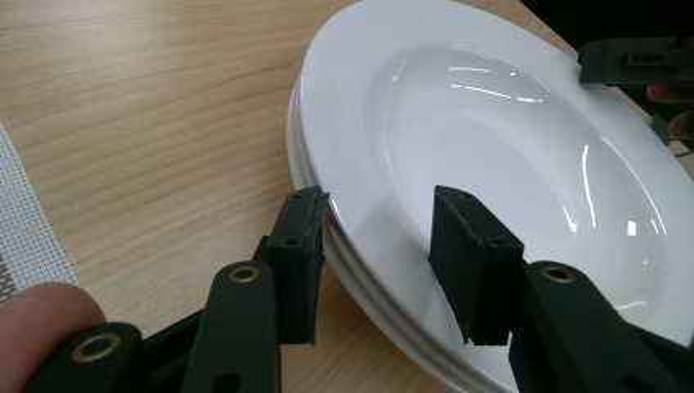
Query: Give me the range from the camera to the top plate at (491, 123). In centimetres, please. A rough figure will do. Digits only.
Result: 21
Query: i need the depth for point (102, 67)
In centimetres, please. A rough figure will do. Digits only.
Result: 16
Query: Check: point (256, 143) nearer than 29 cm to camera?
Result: yep
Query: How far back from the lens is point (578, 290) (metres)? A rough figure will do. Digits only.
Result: 0.06
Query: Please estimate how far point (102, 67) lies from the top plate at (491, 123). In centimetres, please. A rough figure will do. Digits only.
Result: 20
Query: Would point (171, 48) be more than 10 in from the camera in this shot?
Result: nope
